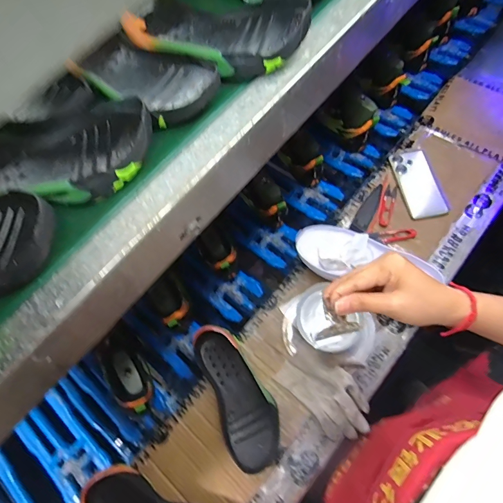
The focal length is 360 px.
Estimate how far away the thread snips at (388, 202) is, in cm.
73.2
